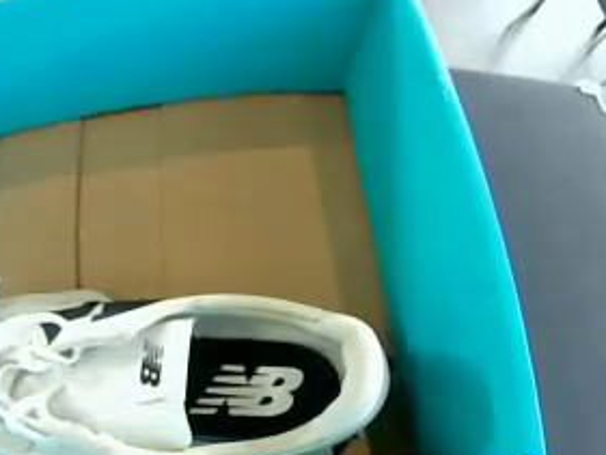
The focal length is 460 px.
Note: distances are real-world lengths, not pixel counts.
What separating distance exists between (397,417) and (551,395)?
13.5 cm

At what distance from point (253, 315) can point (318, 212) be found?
0.449 feet

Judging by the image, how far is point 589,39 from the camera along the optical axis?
1745 mm

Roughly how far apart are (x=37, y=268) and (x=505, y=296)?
0.29 meters

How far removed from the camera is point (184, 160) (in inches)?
12.77

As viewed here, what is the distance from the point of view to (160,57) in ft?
0.95

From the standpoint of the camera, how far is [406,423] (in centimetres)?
27.5

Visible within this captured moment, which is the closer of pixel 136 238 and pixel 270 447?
pixel 270 447

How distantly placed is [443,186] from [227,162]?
0.17m

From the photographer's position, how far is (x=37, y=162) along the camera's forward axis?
0.31m

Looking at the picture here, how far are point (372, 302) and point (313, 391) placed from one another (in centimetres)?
9.4

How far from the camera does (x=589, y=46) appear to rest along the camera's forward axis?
5.641ft

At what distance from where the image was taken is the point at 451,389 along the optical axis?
0.22 m

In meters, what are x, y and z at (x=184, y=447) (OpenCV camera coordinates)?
(-0.051, 0.088, 0.167)

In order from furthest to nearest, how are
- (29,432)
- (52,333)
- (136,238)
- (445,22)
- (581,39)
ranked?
(581,39) → (445,22) → (136,238) → (52,333) → (29,432)

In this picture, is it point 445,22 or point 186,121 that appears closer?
point 186,121

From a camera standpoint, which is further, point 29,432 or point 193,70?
point 193,70

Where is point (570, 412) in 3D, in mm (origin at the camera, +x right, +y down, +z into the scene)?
(214, 143, 296)

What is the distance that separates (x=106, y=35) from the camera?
0.26 m

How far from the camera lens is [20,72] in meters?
0.26

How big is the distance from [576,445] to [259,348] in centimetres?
26.8

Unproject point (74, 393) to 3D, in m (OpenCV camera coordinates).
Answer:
(-0.105, 0.069, 0.176)

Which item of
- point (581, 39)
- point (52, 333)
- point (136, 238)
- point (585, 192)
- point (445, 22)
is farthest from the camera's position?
point (581, 39)
